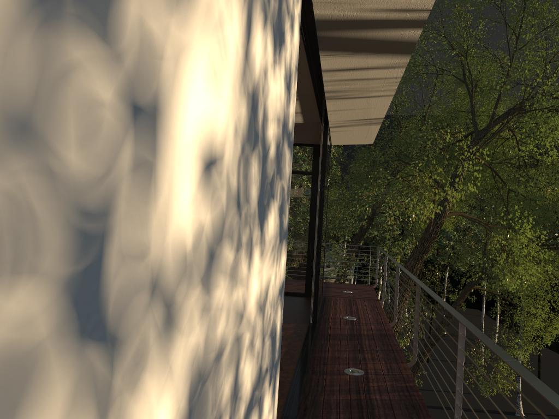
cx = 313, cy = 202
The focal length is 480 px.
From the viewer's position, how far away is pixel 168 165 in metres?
0.25

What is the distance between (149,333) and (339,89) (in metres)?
4.45

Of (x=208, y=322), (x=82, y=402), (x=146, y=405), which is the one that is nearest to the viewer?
(x=82, y=402)

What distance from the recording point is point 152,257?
0.23 m

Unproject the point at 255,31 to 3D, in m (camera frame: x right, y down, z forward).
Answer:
(-0.05, -0.16, 0.45)

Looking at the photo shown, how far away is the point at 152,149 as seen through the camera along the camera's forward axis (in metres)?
0.22

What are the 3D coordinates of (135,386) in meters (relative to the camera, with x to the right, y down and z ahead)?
(-0.08, 0.08, 0.22)

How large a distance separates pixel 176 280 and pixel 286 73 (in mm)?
483

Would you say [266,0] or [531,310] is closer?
[266,0]

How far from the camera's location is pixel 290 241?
7.86 metres

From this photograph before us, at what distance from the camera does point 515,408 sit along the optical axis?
6.54 feet

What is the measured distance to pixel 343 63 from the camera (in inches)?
147

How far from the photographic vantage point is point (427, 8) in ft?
9.50

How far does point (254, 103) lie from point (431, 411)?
32.0 meters

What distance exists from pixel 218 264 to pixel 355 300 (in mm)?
7503

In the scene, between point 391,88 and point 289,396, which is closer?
point 289,396

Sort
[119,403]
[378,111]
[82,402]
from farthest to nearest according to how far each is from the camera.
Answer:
1. [378,111]
2. [119,403]
3. [82,402]

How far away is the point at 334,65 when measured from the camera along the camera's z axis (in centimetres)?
378

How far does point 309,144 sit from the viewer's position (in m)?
7.87

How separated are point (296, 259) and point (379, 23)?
528 centimetres

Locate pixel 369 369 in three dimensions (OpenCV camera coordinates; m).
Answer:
(0.49, 1.48, 4.27)

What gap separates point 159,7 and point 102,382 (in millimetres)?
166

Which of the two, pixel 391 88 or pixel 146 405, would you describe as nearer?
pixel 146 405
